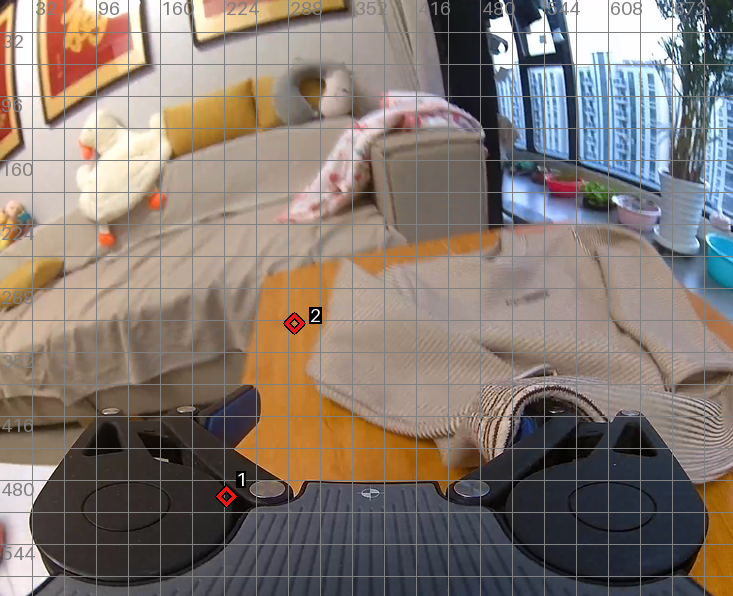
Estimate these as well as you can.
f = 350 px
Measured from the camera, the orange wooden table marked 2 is 384 millimeters away.
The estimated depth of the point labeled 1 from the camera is 56 millimeters.
